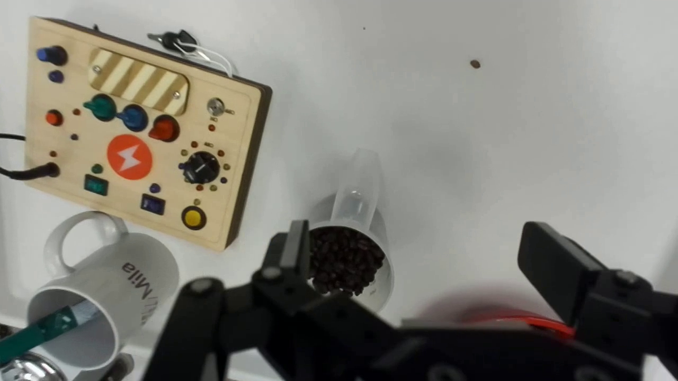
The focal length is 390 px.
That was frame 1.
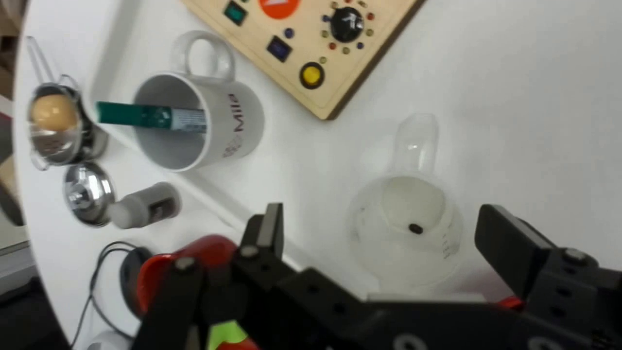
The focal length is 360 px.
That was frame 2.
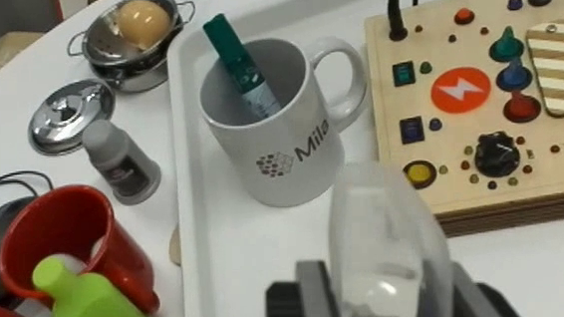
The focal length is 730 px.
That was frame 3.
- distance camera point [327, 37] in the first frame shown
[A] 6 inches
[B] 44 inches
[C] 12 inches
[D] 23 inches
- C
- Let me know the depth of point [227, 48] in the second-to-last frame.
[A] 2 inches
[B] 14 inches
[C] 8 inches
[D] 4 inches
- B
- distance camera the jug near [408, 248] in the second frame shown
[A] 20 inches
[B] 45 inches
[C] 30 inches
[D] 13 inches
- D
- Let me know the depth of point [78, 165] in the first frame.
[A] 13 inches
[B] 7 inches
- A
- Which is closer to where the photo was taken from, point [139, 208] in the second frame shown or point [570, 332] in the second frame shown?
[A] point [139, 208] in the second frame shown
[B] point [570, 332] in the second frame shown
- B
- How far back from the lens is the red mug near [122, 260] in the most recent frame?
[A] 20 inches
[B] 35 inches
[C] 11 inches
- A
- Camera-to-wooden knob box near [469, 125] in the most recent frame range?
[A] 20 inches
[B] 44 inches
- A
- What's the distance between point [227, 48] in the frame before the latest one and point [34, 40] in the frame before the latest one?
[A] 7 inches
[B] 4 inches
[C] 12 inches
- C
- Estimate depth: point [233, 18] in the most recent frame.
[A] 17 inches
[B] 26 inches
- B
